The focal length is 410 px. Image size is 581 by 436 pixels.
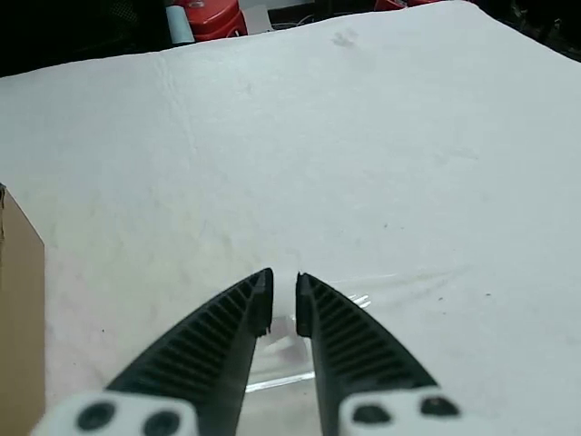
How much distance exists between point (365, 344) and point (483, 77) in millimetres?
361

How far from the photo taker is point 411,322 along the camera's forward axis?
0.22 m

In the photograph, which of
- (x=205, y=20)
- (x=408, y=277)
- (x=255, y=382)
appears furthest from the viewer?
(x=205, y=20)

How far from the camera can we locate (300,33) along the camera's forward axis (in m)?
0.43

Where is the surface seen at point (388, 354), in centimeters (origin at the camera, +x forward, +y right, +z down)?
(9.5, 2.1, 3.2)

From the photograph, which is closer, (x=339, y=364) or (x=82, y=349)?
(x=339, y=364)

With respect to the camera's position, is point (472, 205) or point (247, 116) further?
point (247, 116)

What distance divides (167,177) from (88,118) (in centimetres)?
10.2

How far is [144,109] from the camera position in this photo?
0.34 metres

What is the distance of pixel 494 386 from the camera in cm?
19.5

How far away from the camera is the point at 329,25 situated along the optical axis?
447mm

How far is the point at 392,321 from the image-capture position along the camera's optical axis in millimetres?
216

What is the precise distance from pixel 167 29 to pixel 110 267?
1.595ft

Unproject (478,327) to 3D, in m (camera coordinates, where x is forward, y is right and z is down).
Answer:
(0.214, 0.094, 0.057)

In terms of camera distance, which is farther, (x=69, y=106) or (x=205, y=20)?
(x=205, y=20)

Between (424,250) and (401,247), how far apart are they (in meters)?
0.01

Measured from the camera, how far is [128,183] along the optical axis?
281mm

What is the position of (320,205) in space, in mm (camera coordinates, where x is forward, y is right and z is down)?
(271, 14, -8)

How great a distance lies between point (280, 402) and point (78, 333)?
0.11 m

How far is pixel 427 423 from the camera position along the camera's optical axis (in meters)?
0.07

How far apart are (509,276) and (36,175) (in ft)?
1.03

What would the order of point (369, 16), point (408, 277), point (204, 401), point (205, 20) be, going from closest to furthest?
point (204, 401), point (408, 277), point (369, 16), point (205, 20)

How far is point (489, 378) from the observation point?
0.20 m
